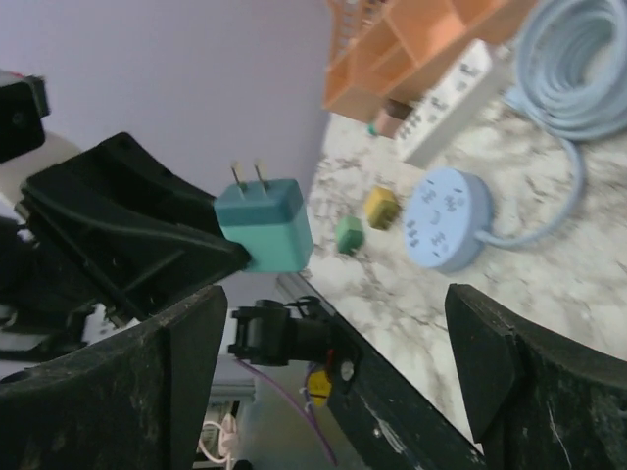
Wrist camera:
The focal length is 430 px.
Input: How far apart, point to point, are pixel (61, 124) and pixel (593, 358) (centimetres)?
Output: 83.6
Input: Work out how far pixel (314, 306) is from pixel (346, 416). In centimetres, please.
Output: 18.9
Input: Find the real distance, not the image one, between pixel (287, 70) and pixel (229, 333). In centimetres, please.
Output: 51.2
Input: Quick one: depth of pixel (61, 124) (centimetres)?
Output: 73.8
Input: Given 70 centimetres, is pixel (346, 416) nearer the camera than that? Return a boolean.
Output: true
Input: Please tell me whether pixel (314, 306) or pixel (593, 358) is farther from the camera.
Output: pixel (314, 306)
